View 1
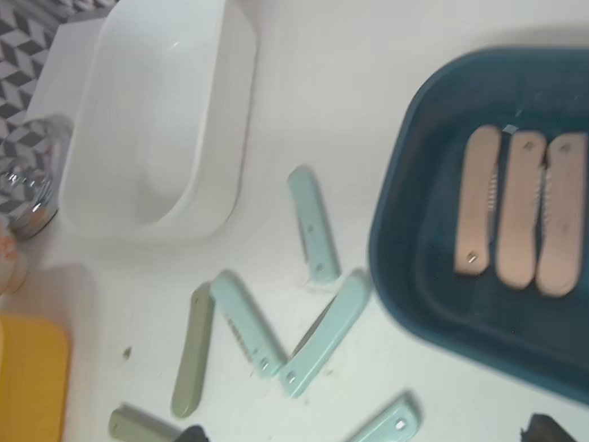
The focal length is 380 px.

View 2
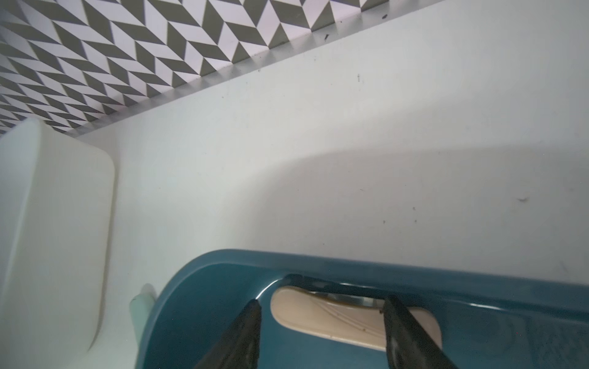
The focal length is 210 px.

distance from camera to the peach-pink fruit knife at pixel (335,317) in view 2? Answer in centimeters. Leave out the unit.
10.6

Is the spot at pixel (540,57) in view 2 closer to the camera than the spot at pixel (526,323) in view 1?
Yep.

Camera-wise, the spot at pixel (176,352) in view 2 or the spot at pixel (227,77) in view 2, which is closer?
spot at pixel (176,352) in view 2

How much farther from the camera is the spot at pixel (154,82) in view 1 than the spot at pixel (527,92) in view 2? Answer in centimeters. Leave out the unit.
32.2

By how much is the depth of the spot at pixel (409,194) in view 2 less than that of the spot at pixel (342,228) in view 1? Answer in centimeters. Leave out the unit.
16.9

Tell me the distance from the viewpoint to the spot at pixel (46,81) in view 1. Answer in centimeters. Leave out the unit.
58.2

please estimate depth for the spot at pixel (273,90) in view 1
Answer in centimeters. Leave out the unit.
37.0

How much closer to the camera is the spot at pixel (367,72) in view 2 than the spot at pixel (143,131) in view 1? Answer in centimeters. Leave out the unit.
26.9

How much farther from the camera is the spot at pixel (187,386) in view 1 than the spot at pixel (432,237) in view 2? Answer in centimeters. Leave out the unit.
19.8

